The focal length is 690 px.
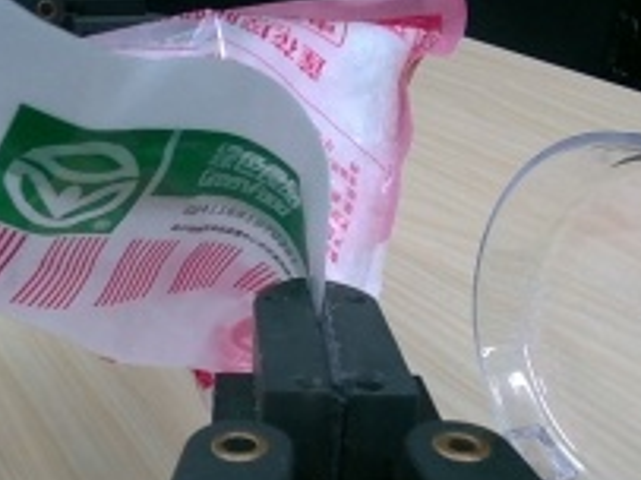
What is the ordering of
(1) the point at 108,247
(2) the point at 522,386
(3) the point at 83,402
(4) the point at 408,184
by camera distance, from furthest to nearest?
(4) the point at 408,184
(3) the point at 83,402
(2) the point at 522,386
(1) the point at 108,247

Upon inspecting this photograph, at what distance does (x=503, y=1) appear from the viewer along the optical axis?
161.8 centimetres

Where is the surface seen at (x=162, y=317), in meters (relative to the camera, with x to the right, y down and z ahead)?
(-0.033, 0.016, 0.139)

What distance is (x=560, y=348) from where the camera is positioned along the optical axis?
0.576 feet

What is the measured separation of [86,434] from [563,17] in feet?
5.015

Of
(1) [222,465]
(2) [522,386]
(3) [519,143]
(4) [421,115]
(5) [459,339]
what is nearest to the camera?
(1) [222,465]

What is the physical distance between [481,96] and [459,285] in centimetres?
23.7

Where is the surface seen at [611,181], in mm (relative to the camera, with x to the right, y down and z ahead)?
(63, -12, 159)

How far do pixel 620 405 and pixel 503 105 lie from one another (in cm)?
41.2

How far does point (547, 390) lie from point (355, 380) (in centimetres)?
10.5

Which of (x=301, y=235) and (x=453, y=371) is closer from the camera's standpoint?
(x=301, y=235)

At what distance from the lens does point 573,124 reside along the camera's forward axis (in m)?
0.521

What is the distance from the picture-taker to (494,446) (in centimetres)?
7.4

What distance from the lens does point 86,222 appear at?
124 mm

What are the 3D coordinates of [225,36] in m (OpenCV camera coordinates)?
(-0.019, -0.040, 0.138)

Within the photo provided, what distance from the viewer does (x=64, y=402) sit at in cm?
31.6

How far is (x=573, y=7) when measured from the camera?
155.7 centimetres

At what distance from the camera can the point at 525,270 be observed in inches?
6.85

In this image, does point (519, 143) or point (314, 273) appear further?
point (519, 143)

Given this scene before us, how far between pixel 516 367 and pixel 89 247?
0.110 metres

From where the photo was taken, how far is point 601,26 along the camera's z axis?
1.553m

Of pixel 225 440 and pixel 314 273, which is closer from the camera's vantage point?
pixel 225 440

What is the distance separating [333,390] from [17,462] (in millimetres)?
260
